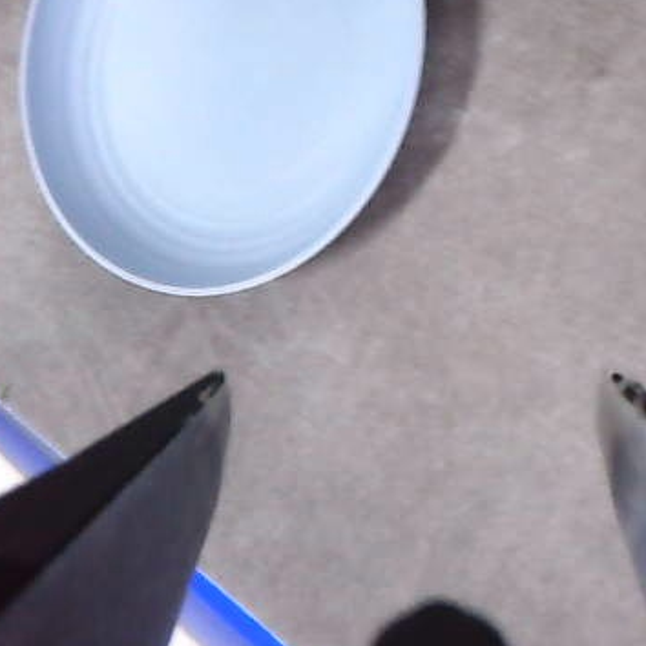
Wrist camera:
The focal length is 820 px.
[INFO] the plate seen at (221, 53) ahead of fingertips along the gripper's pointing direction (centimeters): 25.1
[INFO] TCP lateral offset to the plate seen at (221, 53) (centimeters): left: 9.0
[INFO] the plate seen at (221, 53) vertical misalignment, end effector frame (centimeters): up: 1.6
